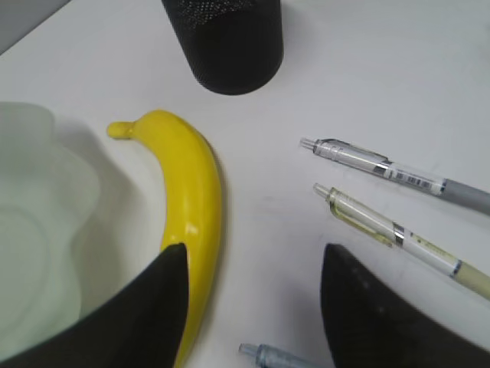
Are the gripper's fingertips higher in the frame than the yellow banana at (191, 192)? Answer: no
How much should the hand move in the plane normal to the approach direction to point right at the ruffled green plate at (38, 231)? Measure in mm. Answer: 149mm to the left, then 60mm down
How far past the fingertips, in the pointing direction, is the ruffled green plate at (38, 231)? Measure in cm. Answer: 13.4cm
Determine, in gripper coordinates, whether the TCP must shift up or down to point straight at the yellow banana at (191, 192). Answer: down
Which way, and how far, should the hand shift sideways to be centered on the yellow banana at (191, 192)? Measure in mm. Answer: 37mm to the left
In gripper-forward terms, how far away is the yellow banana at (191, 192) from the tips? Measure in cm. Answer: 11.4cm
